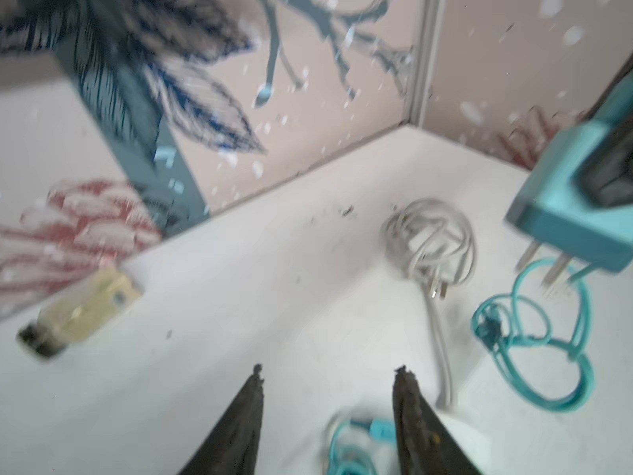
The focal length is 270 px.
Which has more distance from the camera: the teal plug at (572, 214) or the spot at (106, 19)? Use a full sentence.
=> Seen from the camera, of the spot at (106, 19) and the teal plug at (572, 214) the further one is the spot at (106, 19).
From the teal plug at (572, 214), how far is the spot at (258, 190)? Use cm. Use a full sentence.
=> Measured point to point, the teal plug at (572, 214) and the spot at (258, 190) are 51 centimeters apart.
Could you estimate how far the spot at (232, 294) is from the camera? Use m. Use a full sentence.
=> The spot at (232, 294) lies at roughly 0.36 meters from the camera.
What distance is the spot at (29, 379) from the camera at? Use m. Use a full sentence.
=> The distance from the camera to the spot at (29, 379) is 0.30 meters.
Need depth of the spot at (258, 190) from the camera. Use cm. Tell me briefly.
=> The spot at (258, 190) is at a depth of 55 centimeters.
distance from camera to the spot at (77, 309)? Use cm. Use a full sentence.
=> Along the camera's viewing axis, the spot at (77, 309) is 31 centimeters out.
